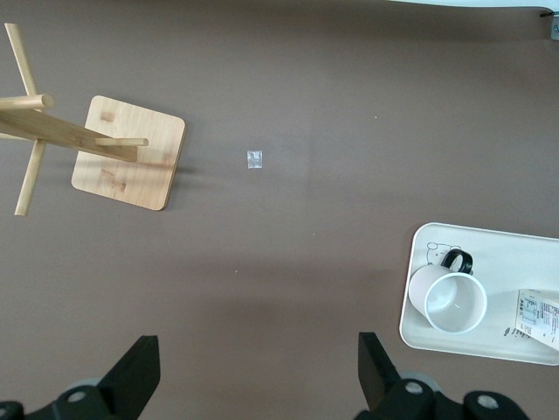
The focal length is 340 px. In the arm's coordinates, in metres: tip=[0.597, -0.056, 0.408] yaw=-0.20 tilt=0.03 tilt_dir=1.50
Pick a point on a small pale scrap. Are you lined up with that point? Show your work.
Small pale scrap: pixel (253, 155)
Spot straight below the gripper: (277, 235)
Error right in the image ~ -0.038 m
Error up in the image ~ 0.136 m
Image right, in the arm's axes = (cos(yaw), sin(yaw)) = (cos(-0.20), sin(-0.20)) = (0.980, -0.199)
Image up, in the arm's axes = (-sin(yaw), cos(yaw)) = (0.199, 0.980)
Move = error right * image right + error up * image up = -0.038 * (0.980, -0.199) + 0.136 * (0.199, 0.980) = (-0.010, 0.141) m
Target = tip + move = (0.597, -0.056) + (-0.010, 0.141) = (0.587, 0.085) m
Distance to move = sqrt((-0.010)**2 + 0.141**2) = 0.141 m
Lined up (within 0.02 m)? 0.141 >= 0.02, so no
